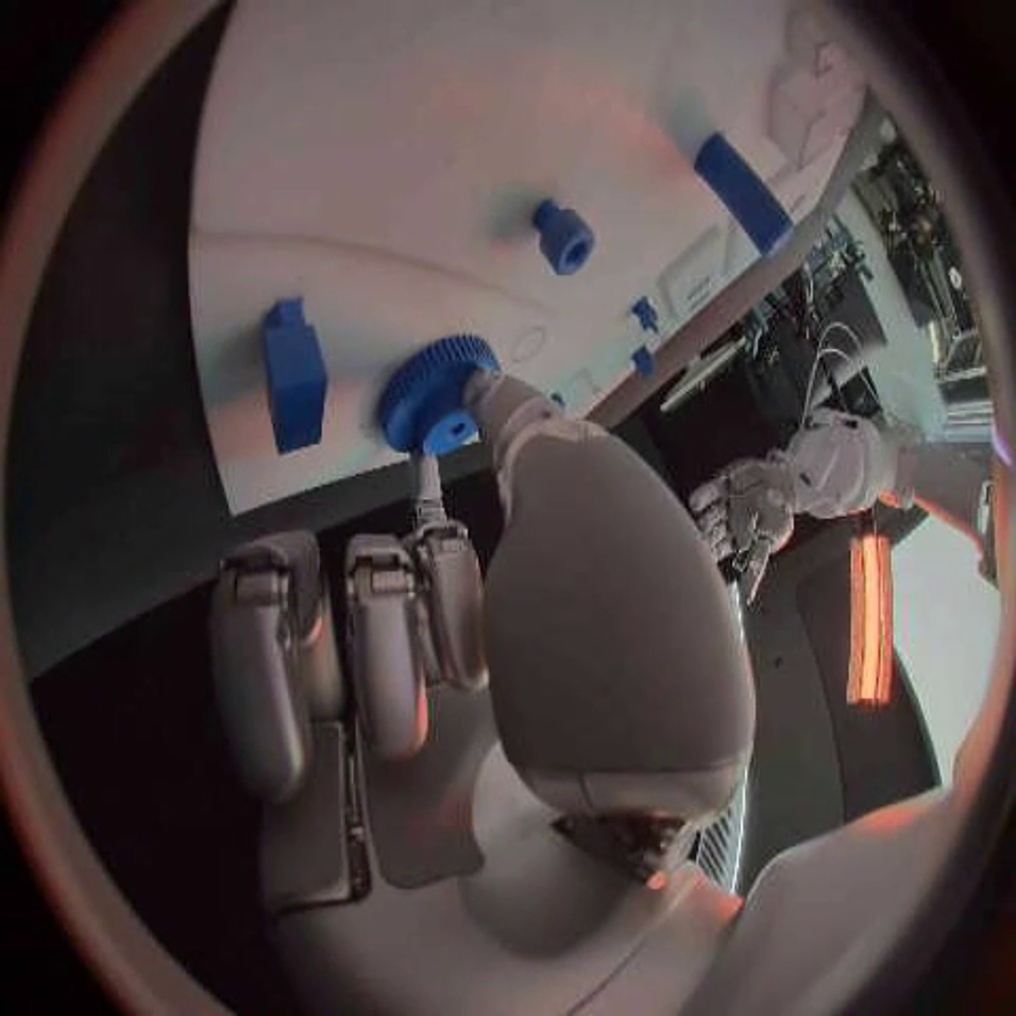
Q: If the short peg and the blue block seen at 295,375 were packed in a box in reverse order from how the photo shows them, which side would the blue block seen at 295,375 be on, right or left?
A: Right.
Q: Along the camera's left-right direction, which way would the blue block seen at 295,375 have to move to get closer to the short peg: left or right?
A: Right.
Q: If the camera may only move in a straight line, which of the blue block seen at 295,375 or the gear is the longer trip to bump?
A: The gear.
